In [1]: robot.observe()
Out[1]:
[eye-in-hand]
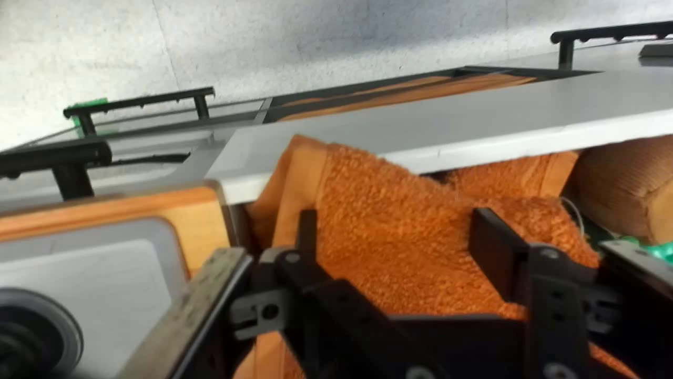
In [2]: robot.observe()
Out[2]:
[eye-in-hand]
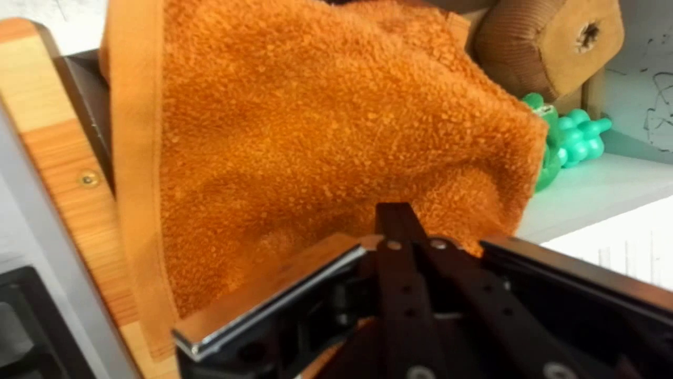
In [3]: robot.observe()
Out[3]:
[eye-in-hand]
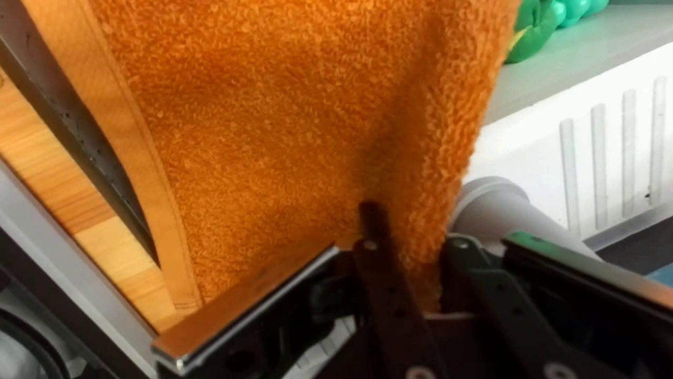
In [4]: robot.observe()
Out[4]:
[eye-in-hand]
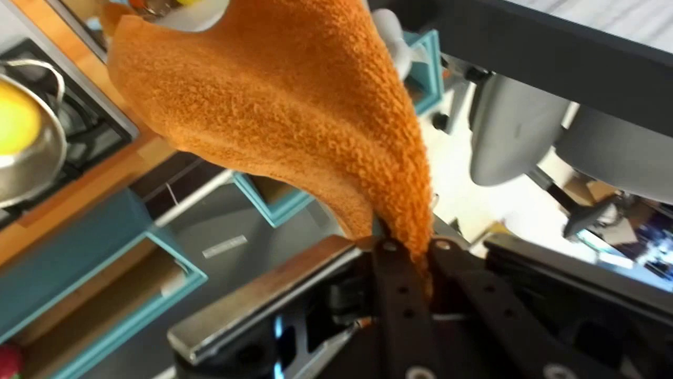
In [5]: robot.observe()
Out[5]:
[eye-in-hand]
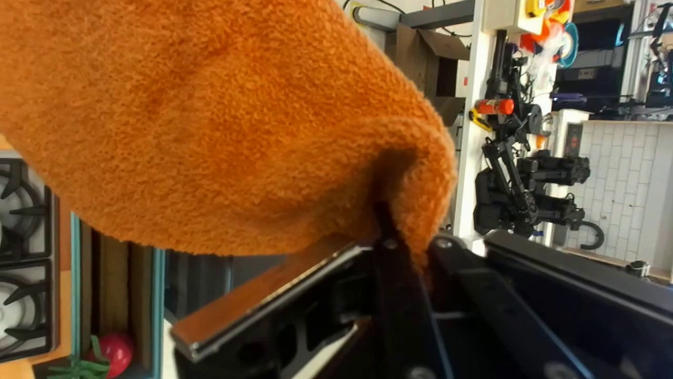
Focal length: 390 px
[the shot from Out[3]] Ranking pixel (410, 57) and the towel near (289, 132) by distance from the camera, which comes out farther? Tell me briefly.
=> It would be the towel near (289, 132).
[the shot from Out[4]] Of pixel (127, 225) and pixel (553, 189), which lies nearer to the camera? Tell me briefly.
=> It's pixel (127, 225).
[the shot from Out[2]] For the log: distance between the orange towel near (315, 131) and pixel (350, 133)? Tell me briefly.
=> It comes to 1.4 centimeters.
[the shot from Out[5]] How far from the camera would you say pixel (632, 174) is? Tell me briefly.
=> The camera is 152.2 centimeters from pixel (632, 174).
